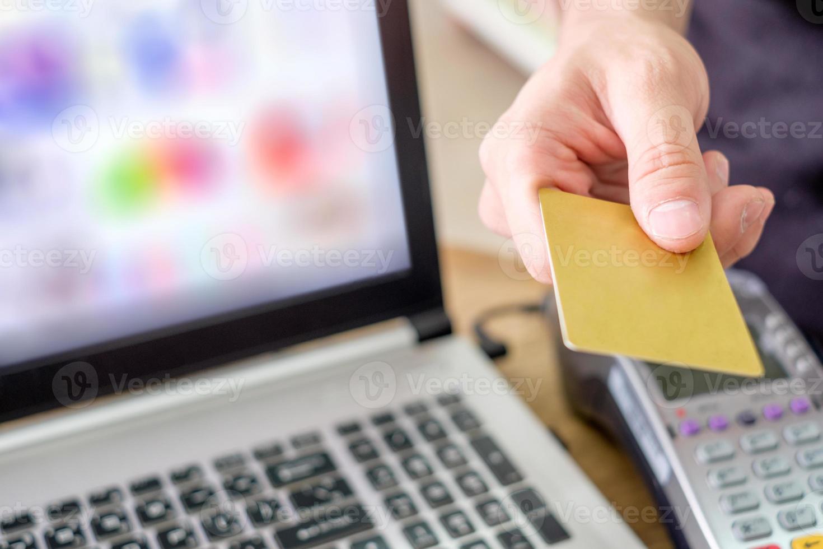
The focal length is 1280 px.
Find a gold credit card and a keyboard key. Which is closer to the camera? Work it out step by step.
Gold credit card: pixel (640, 291), depth ≈ 37.8 cm
Keyboard key: pixel (299, 469), depth ≈ 46.2 cm
Comparison: 37.8 < 46.2
Answer: gold credit card
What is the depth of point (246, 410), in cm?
49.9
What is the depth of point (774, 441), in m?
0.453
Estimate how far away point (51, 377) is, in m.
0.474
